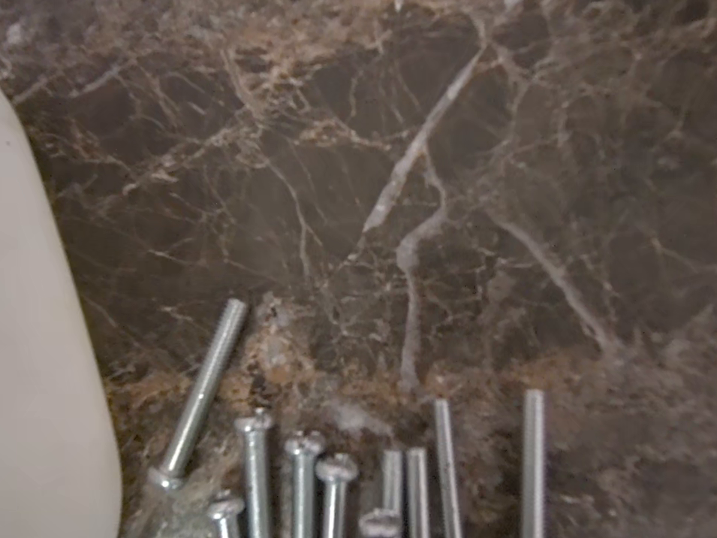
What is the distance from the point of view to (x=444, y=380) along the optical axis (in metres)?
0.113

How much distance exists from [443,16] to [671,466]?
0.341 feet

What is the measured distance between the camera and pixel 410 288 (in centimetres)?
11.5

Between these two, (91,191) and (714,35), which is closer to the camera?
(714,35)

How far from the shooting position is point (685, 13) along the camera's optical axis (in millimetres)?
107

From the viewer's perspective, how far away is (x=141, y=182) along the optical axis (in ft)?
0.414

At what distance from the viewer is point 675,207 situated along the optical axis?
0.349 ft

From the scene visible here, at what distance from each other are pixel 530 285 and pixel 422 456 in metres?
0.042

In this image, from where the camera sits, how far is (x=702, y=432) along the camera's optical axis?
0.104m

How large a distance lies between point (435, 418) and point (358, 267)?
0.117ft

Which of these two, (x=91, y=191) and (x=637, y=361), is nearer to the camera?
(x=637, y=361)

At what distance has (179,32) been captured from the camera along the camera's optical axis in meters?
0.126

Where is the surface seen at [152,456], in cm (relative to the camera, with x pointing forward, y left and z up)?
(12.3, 5.0, -4.3)

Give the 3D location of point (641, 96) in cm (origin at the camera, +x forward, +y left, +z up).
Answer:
(10.8, -6.1, 3.4)

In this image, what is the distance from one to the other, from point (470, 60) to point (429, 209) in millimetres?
32

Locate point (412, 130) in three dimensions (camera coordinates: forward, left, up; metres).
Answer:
(0.116, -0.012, 0.029)

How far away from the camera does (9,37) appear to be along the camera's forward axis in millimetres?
133

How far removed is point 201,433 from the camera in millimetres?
122

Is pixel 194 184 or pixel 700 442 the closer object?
pixel 700 442

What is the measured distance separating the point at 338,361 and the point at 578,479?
0.058m

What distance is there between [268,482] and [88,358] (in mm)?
49
